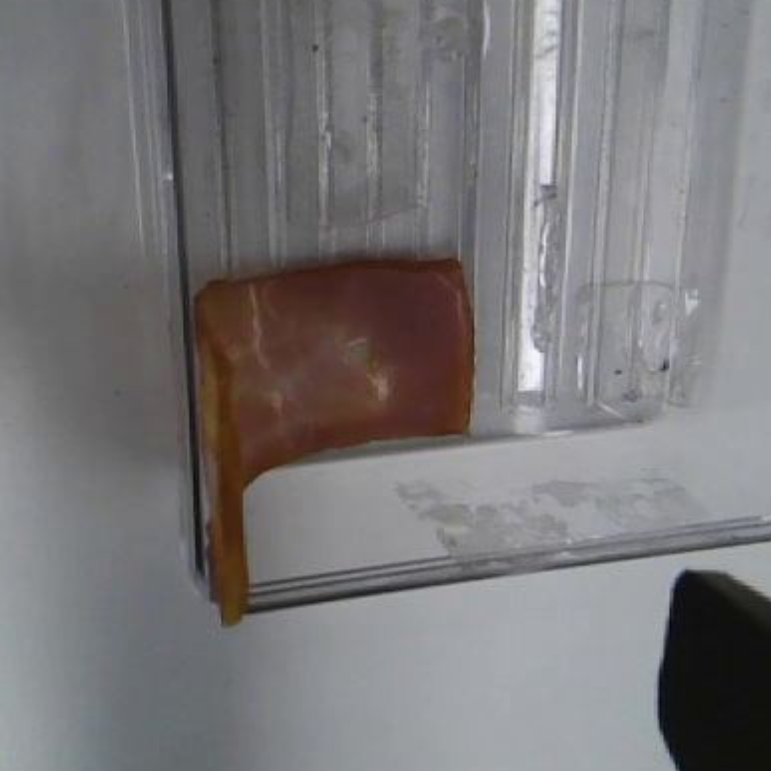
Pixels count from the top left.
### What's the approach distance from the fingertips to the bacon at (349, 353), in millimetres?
102 mm

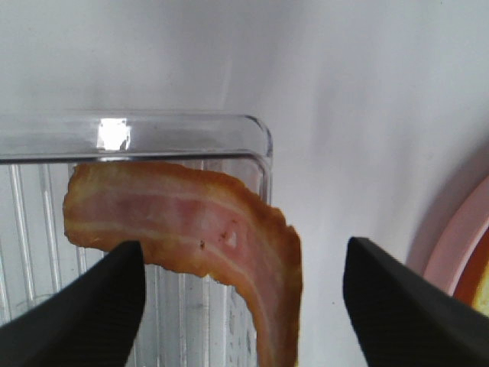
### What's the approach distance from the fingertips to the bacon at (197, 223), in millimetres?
37 mm

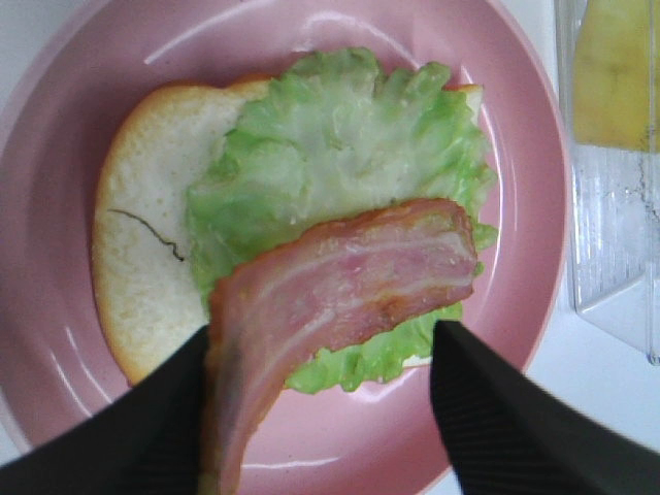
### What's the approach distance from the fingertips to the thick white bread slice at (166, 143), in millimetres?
38 mm

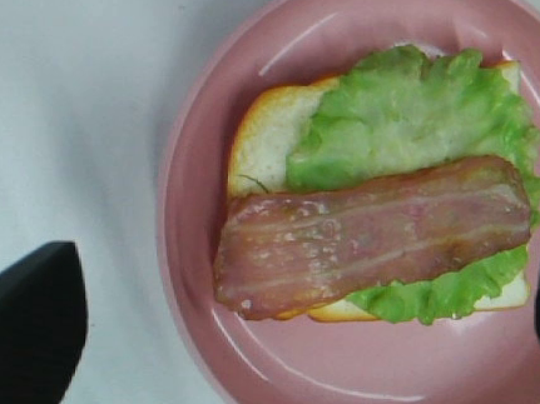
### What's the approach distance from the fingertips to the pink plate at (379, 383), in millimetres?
118 mm

